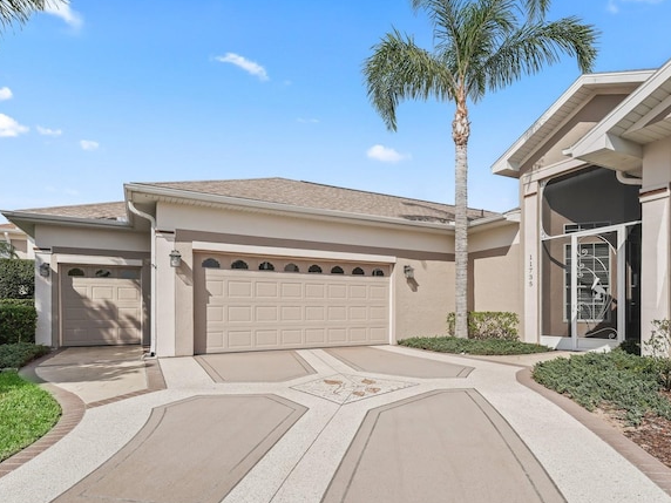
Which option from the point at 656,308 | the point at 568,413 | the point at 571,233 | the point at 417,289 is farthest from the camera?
the point at 417,289

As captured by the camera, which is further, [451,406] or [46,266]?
[46,266]

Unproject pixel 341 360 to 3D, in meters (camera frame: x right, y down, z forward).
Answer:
(0.14, 2.39, 9.01)

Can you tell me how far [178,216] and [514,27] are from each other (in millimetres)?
9735

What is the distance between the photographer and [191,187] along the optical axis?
35.5 ft

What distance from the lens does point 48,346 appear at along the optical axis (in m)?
10.9

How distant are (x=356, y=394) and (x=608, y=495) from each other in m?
3.41

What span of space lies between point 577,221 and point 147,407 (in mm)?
10649

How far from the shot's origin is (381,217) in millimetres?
11526

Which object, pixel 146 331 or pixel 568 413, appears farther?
pixel 146 331

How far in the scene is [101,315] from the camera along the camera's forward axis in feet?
38.9

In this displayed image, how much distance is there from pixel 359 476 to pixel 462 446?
123 centimetres

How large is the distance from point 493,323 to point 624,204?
4463 millimetres

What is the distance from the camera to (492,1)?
10473 millimetres

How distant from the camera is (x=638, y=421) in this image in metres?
4.56

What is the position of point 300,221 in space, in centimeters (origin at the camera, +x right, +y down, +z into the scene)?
(-91, -80, 1095)

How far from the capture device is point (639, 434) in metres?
4.31

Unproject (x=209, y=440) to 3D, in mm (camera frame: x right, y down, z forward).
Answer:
(-1301, 1951, 4274)

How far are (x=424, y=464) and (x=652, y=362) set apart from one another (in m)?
4.68

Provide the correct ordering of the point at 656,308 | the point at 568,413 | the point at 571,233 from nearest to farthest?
the point at 568,413
the point at 656,308
the point at 571,233

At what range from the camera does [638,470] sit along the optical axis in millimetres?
3489

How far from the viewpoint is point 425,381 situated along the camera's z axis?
6.82 metres

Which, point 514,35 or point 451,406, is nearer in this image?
point 451,406
